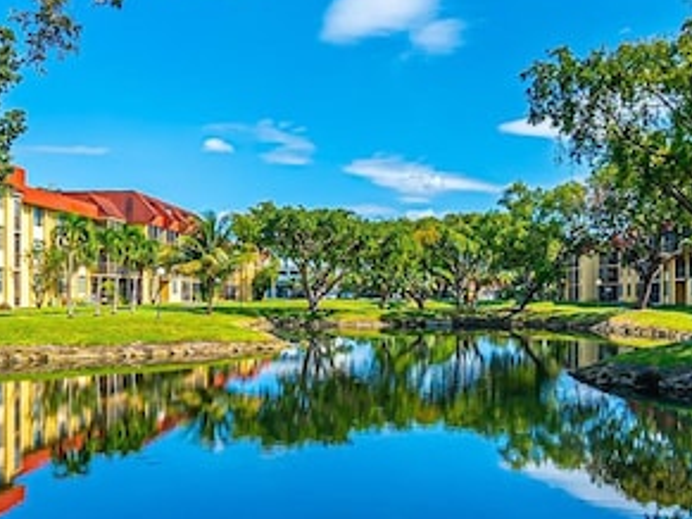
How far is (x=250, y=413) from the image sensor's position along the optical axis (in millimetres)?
19340

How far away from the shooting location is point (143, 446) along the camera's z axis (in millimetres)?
15164

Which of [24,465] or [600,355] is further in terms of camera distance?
[600,355]

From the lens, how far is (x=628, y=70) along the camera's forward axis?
2302 cm

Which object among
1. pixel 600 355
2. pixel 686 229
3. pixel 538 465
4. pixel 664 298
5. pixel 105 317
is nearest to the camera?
pixel 538 465

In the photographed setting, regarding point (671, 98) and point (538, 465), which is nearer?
point (538, 465)

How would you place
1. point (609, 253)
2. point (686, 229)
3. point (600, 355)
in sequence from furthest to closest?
point (609, 253)
point (686, 229)
point (600, 355)

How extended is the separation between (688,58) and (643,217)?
30.0 meters

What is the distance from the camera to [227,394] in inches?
898

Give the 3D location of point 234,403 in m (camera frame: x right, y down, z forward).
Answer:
(-3.02, 3.91, 20.88)

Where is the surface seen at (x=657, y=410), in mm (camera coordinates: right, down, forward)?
(7699, 3721, 18863)

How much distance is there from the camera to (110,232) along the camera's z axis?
53.6 m

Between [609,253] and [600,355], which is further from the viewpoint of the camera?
[609,253]

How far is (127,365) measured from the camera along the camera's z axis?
30.6 m

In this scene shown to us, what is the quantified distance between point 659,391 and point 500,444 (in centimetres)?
896

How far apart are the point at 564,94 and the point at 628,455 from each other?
1357 cm

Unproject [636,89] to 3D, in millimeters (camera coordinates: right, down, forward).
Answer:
(8890, -5207, 23299)

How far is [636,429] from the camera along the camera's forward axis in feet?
53.8

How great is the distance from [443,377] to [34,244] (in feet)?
126

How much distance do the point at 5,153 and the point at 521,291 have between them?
51.7 meters

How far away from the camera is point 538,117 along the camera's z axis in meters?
24.8

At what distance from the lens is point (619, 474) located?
12505 mm

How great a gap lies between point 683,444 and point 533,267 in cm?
4365
